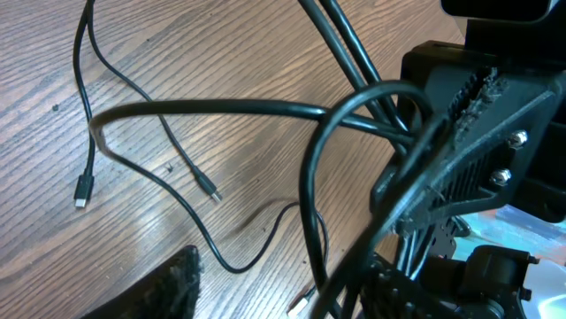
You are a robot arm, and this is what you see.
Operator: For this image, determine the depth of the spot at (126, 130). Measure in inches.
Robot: 11.8
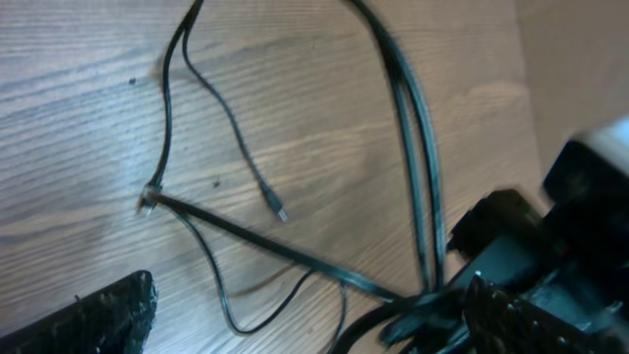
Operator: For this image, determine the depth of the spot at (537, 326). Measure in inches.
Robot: 2.6
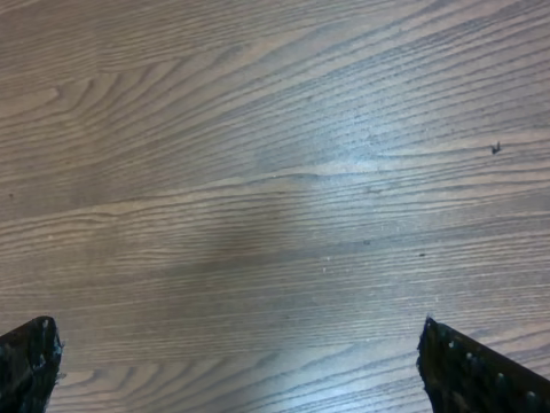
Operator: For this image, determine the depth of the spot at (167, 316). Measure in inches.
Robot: 13.8
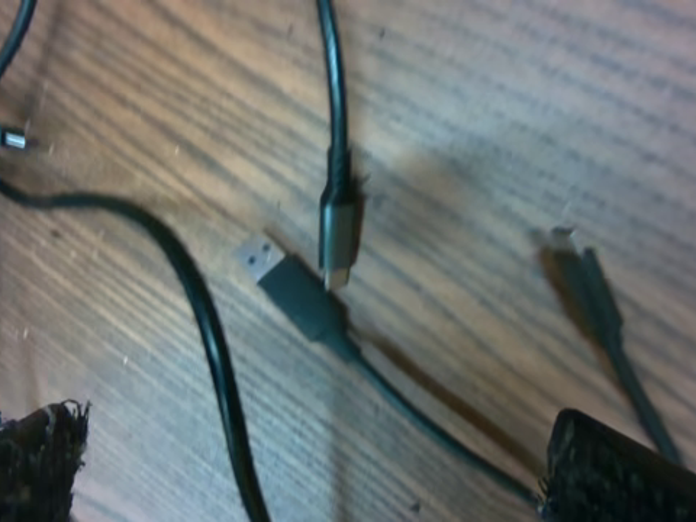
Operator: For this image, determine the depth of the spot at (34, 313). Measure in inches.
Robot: 6.6
